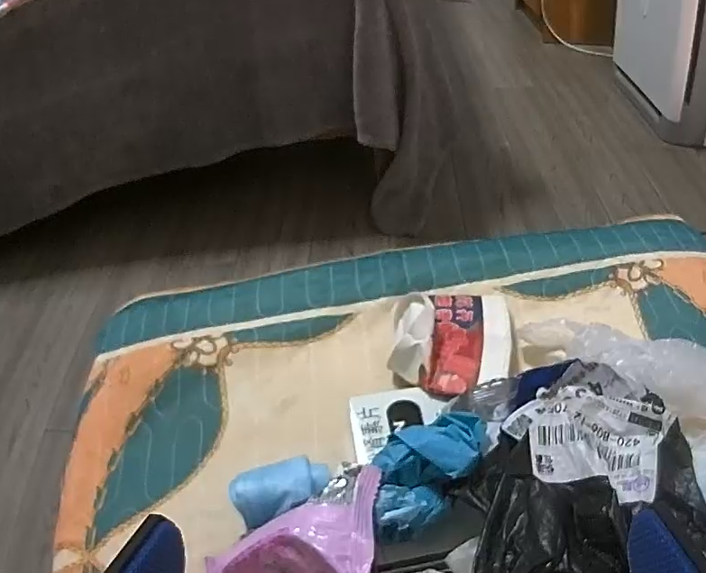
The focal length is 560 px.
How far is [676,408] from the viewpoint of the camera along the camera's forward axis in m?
0.261

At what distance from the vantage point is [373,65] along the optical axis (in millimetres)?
696

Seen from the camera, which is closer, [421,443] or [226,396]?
[421,443]

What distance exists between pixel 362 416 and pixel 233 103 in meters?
0.599

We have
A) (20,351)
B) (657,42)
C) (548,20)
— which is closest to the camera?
(20,351)

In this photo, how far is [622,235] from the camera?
405 millimetres

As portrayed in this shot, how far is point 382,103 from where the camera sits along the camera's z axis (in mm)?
724

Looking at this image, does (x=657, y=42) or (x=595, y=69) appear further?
(x=595, y=69)

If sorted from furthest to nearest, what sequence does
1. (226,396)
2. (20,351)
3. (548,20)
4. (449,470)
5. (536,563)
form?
(548,20)
(20,351)
(226,396)
(449,470)
(536,563)

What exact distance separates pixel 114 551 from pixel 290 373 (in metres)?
0.166

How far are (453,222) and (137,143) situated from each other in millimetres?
517

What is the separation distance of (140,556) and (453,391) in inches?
9.65

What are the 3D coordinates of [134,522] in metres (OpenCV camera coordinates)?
(-0.137, 0.138, 0.298)

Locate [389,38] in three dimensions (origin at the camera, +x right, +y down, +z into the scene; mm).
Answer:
(41, -332, 687)

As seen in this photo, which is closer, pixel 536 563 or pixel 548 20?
pixel 536 563

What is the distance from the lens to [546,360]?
0.344 meters

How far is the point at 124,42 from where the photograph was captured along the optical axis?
72.5cm

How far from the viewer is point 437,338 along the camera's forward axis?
346 mm

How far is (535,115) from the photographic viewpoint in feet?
3.640

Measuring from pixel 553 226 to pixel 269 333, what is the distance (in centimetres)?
57.8

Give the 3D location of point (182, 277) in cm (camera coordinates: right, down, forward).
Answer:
(-26.9, -1.8, 85.0)

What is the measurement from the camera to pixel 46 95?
76.8 cm

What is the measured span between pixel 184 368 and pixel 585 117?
103.7 cm
